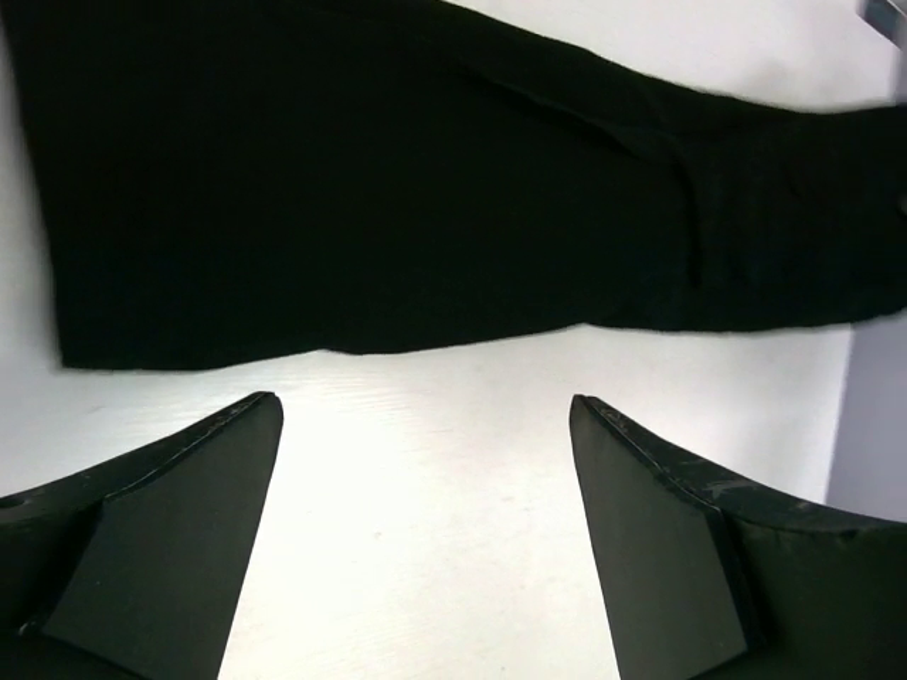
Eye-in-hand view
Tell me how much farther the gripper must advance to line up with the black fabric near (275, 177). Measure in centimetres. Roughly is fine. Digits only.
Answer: 15
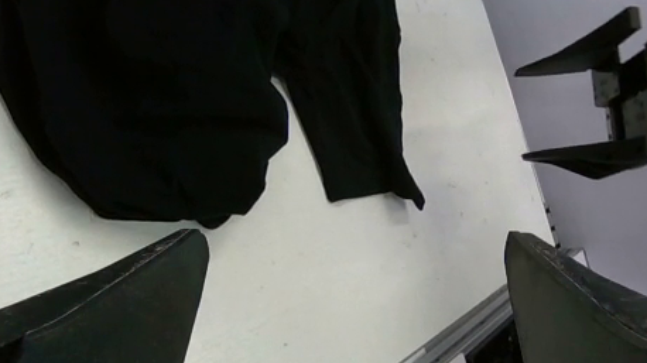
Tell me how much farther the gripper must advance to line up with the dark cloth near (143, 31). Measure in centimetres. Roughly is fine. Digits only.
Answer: 21
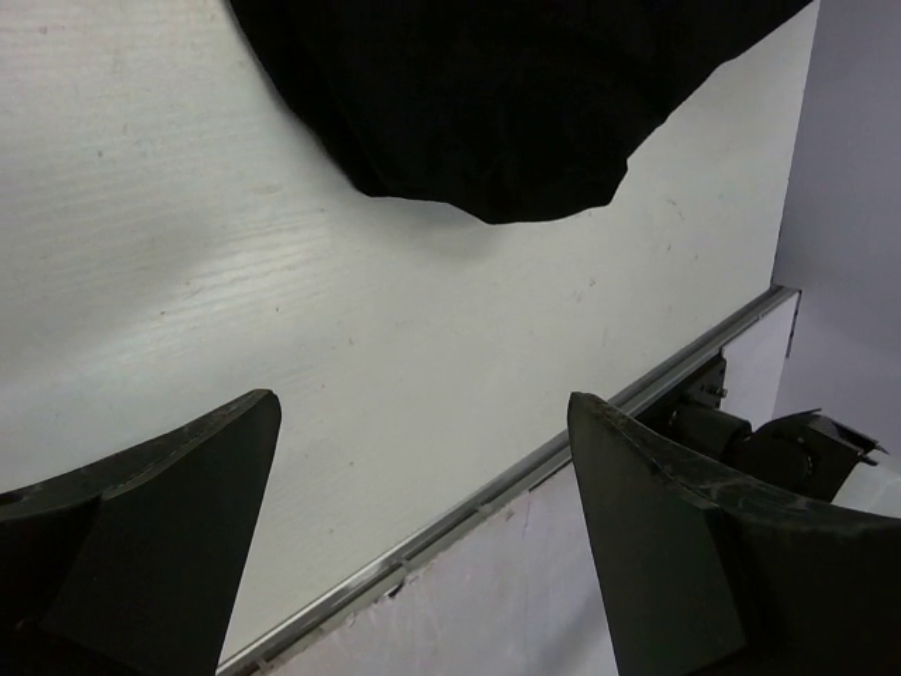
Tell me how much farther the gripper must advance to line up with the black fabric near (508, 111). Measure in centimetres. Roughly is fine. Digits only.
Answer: 15
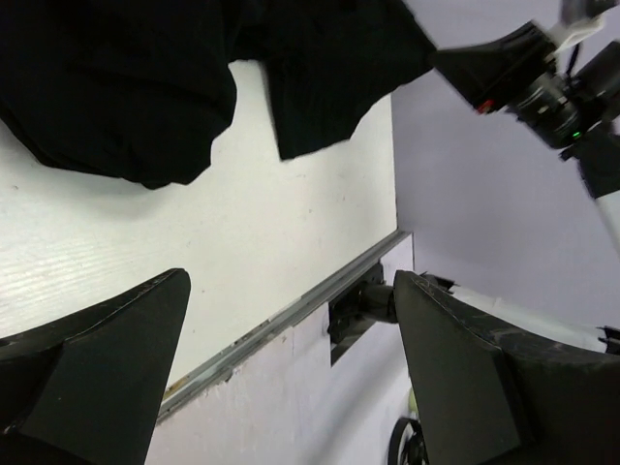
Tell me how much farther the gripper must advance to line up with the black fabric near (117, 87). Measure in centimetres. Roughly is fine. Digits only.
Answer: 16
